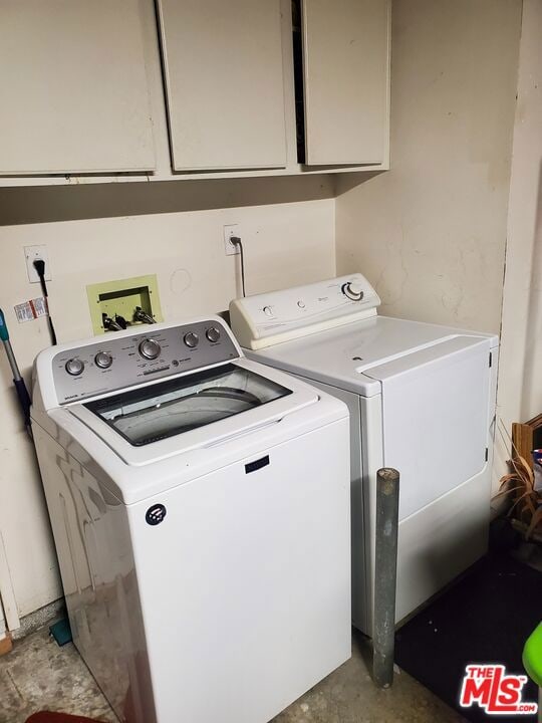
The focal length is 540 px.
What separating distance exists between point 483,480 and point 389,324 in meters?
0.65

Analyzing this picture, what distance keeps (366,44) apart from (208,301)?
41.1 inches

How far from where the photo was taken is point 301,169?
1843 mm

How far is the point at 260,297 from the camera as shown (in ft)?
6.29

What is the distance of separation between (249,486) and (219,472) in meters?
0.10

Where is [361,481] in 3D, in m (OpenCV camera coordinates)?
(0.26, 0.34, 1.56)

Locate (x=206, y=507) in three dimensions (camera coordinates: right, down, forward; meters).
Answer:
(-0.14, 0.32, 1.18)

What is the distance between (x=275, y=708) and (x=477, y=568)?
954 millimetres

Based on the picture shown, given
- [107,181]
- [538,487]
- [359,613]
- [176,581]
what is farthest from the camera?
[538,487]

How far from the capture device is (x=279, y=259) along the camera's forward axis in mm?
2227

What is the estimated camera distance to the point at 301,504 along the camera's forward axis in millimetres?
1365

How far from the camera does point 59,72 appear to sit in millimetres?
1269

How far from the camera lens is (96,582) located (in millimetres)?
1407

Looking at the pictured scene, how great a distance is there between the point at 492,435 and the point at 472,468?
0.16m

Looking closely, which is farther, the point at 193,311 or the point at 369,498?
the point at 193,311

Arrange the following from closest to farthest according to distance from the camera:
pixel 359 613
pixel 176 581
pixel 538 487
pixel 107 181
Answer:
1. pixel 176 581
2. pixel 107 181
3. pixel 359 613
4. pixel 538 487

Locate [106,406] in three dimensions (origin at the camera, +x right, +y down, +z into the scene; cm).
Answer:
(-44, 12, 145)

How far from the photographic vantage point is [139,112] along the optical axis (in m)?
1.41

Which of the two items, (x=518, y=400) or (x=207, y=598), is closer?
(x=207, y=598)

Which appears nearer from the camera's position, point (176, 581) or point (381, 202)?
point (176, 581)

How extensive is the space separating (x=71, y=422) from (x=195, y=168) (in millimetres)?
780

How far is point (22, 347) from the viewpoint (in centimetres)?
167

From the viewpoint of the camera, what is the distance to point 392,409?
1.52 m
